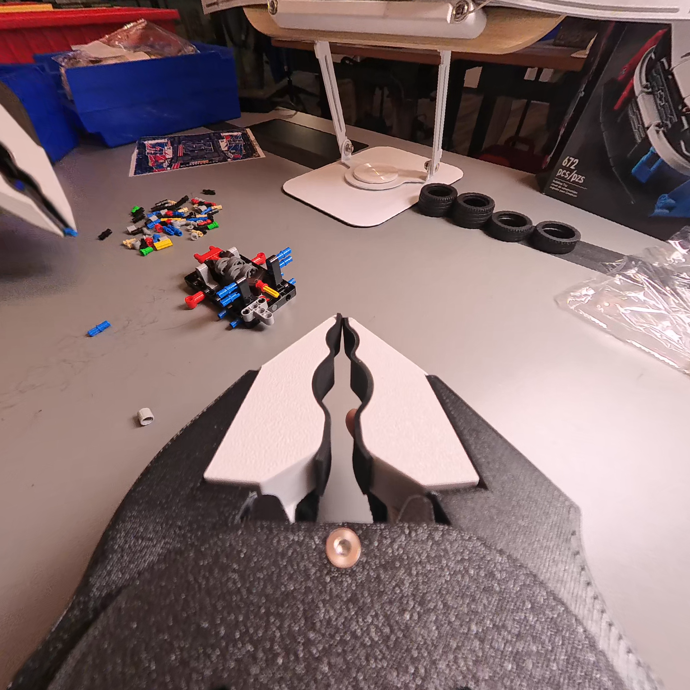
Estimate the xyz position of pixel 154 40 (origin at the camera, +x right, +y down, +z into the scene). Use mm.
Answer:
(-367, -586, 558)

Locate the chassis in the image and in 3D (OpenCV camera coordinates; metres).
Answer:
(240,285), at (-0.077, -0.044, 0.213)

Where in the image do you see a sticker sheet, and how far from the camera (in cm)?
(195, 151), 49.0 cm

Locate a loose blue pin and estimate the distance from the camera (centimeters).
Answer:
(99, 329), 23.1 centimeters

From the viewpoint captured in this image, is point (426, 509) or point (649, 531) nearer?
point (426, 509)

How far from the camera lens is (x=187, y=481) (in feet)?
0.209

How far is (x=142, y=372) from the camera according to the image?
8.25 inches

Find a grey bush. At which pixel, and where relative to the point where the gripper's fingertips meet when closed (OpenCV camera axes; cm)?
(145,417), offset (-12.4, 5.9, 2.7)

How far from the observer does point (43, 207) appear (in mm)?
230

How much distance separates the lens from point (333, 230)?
329 millimetres

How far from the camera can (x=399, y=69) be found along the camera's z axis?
1.437m

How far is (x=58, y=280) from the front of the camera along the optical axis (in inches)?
10.92

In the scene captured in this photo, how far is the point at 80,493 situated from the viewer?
0.160 metres

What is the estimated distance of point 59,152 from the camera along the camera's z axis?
469 mm

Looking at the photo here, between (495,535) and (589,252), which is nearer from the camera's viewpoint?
(495,535)

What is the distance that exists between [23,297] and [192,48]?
0.564 metres

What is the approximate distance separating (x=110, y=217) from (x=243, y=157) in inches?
9.02

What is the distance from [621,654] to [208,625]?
60mm

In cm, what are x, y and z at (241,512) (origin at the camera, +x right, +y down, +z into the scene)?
(-2.1, 3.4, 5.8)

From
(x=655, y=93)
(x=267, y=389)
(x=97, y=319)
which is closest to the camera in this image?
(x=267, y=389)

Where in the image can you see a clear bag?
(642,299)

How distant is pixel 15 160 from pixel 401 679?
366 millimetres
